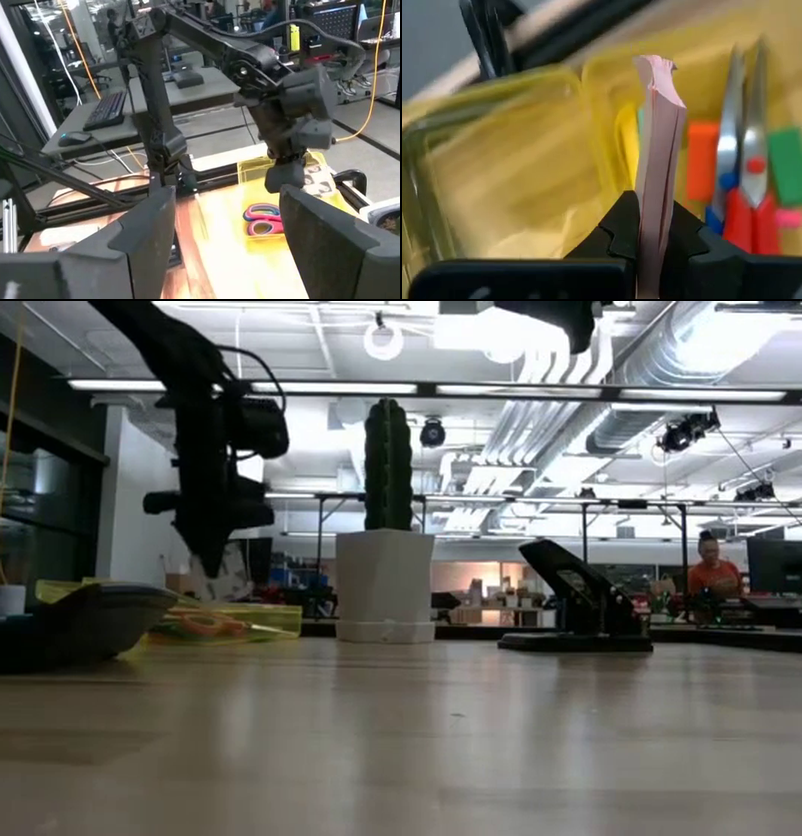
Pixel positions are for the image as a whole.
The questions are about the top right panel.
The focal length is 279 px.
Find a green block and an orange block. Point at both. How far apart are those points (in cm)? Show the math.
Green block: pixel (790, 165), depth ≈ 16.7 cm
Orange block: pixel (703, 160), depth ≈ 17.5 cm
Gap across the image ≈ 5.1 cm
Depth gap = 17.5 − 16.7 = 0.8 cm
Straight-line distance = √(gap across the image² + depth gap²) = √(5.1² + 0.8²) = 5.2 cm
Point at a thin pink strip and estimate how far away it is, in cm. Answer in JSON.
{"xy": [659, 163], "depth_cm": 7.0}
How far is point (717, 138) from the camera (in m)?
0.174
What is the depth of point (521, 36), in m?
0.206
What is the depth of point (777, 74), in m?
0.176
